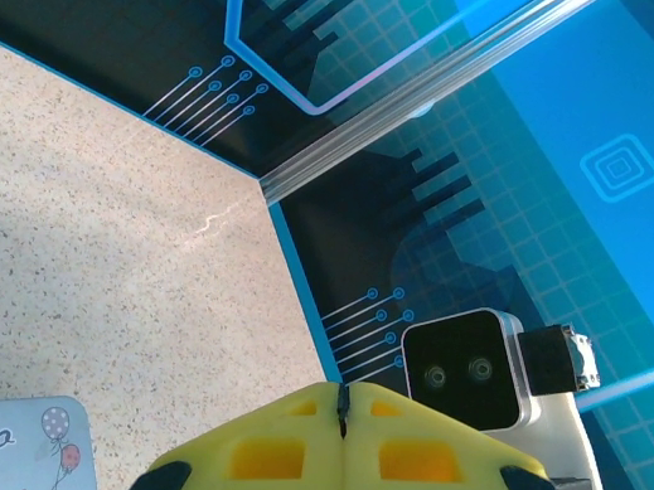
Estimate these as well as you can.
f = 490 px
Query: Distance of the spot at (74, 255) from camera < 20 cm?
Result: no
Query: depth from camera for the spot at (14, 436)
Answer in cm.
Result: approximately 24.4 cm
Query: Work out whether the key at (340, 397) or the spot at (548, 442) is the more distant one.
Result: the spot at (548, 442)
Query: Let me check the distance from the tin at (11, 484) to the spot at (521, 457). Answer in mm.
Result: approximately 256 mm
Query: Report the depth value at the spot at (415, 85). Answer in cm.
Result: approximately 76.6 cm
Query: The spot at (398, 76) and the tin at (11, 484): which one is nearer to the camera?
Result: the tin at (11, 484)
